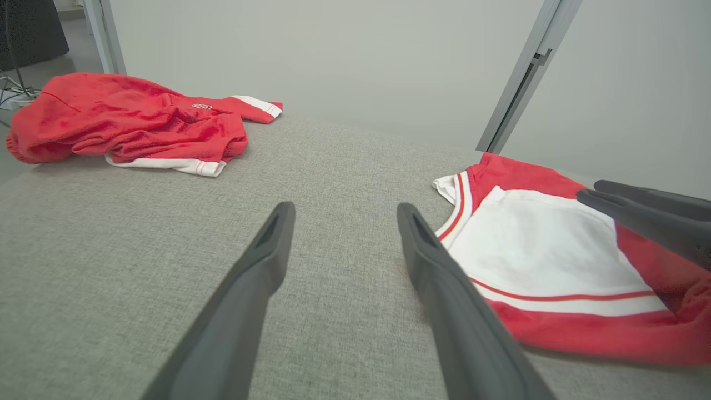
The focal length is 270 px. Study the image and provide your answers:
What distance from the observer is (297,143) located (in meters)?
0.331

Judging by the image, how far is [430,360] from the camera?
15.4 cm

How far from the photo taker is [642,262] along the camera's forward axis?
188mm

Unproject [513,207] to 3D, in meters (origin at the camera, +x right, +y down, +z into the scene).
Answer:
(0.139, 0.013, 0.238)

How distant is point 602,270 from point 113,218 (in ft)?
1.182

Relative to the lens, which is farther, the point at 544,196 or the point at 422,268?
the point at 544,196

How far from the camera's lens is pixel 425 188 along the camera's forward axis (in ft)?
0.930

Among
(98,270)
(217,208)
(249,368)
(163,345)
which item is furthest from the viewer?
(217,208)

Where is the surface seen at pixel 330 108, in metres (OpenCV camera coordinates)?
(-0.063, -0.219, 0.712)

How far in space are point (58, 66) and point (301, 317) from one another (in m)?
1.784

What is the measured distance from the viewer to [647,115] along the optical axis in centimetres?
60.5

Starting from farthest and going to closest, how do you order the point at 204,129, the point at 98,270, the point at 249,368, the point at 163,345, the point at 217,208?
the point at 204,129
the point at 217,208
the point at 98,270
the point at 163,345
the point at 249,368

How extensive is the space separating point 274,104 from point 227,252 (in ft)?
1.011

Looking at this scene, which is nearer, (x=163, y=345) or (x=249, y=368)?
(x=249, y=368)

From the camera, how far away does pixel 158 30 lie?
2.162 ft

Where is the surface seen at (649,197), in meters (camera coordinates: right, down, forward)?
(0.207, 0.003, 0.183)

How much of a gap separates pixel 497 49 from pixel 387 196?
52.4cm

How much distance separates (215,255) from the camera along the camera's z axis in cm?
18.7

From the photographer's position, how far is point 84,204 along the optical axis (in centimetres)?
20.9

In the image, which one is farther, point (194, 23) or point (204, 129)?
point (194, 23)

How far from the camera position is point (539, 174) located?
279 mm

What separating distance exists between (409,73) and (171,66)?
0.624 meters

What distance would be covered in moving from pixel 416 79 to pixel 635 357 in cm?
60.7
